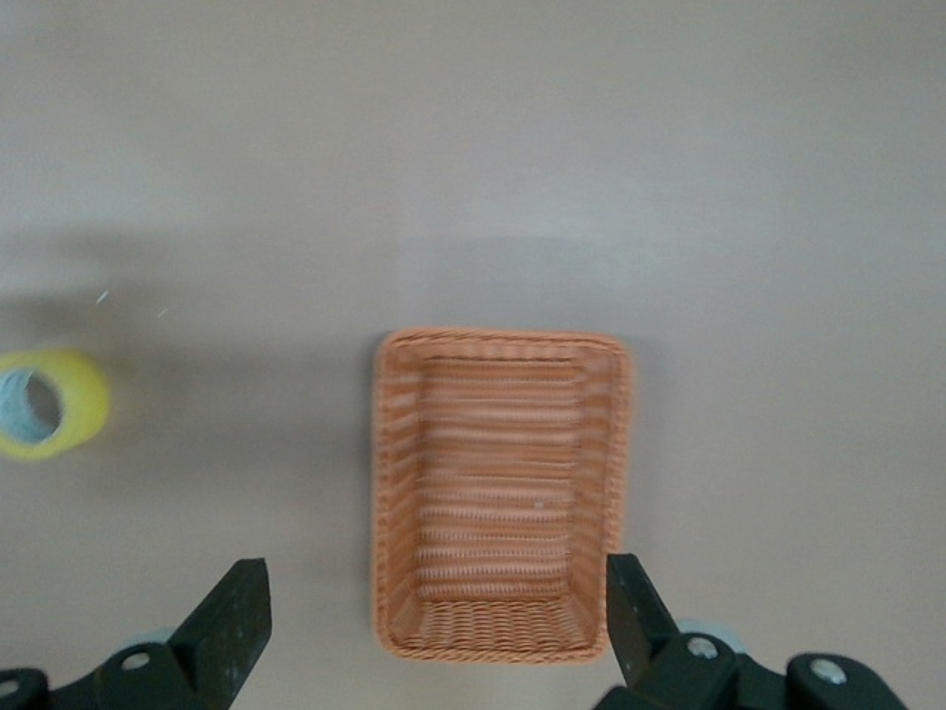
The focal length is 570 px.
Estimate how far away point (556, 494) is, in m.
0.617
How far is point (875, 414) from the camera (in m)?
0.603
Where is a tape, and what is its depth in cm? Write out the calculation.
Pixel: (53, 391)
Opposite edges: (55, 351), (55, 454)
Size in pixels = 454 − 351 = 103 px
Real size ≈ 10.6 cm
Distance from the camera = focal length × real size ÷ size in pixels = 570 × 10.6 ÷ 103 = 58.7 cm
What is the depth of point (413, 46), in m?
0.566
